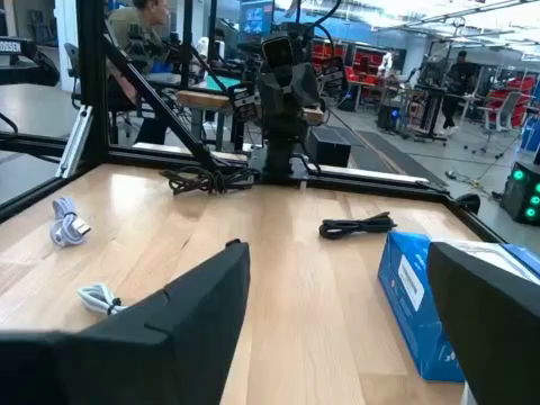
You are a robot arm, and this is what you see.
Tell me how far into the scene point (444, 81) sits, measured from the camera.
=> about 503.6 centimeters
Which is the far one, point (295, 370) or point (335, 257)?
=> point (335, 257)
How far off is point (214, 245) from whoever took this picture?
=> about 49.4 centimeters
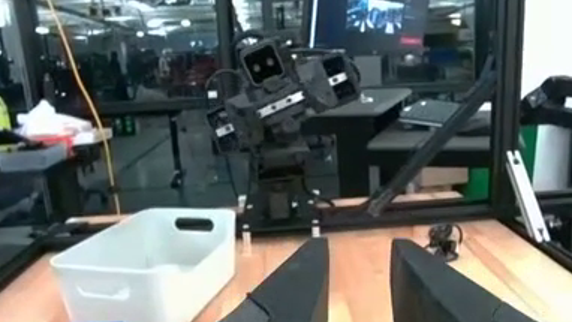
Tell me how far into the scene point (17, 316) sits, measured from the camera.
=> about 57.0 centimeters
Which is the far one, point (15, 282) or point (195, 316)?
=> point (15, 282)
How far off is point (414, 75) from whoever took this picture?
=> about 340.7 centimeters
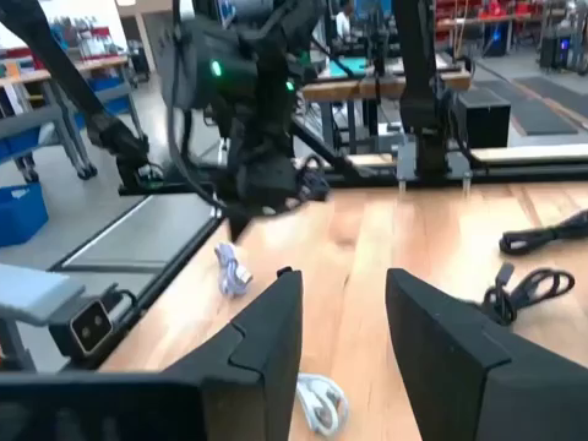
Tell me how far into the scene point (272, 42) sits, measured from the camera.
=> about 34.2 centimeters
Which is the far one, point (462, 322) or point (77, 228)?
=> point (77, 228)
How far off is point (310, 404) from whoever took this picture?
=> about 29.9 centimeters
